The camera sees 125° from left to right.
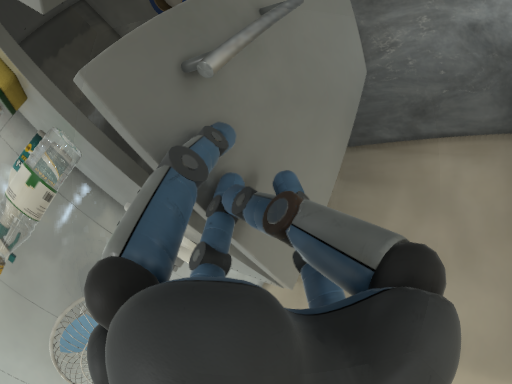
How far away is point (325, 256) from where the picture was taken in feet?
0.231

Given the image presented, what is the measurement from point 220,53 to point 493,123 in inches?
41.52

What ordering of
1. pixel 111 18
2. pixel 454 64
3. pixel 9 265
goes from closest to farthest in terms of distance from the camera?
pixel 9 265, pixel 111 18, pixel 454 64

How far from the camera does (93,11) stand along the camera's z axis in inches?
16.76

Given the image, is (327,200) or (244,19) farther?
(327,200)

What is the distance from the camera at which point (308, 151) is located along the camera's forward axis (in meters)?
0.333

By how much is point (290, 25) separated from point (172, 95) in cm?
20.9

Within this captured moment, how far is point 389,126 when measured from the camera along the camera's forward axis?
2.888 ft

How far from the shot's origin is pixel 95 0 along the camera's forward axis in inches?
15.46

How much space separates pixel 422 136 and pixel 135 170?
1.056 meters

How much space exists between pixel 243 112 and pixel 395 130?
936mm

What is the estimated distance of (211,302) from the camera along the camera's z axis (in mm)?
32

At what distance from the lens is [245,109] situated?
20.8cm

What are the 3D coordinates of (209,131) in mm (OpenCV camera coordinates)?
(-27, -36, 134)

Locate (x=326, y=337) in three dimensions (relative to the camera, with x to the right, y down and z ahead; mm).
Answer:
(15, 31, 42)

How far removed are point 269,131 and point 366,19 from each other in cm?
68.9

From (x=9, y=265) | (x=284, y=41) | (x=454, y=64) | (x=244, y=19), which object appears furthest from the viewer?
(x=454, y=64)

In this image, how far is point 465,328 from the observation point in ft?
1.196

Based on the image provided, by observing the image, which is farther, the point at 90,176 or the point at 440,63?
the point at 440,63

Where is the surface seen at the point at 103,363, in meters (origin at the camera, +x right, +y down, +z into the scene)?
(-0.045, 0.050, 0.045)

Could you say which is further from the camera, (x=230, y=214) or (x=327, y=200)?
(x=327, y=200)

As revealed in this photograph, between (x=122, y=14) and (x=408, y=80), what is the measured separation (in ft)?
3.099

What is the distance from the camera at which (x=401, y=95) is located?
73.2 centimetres
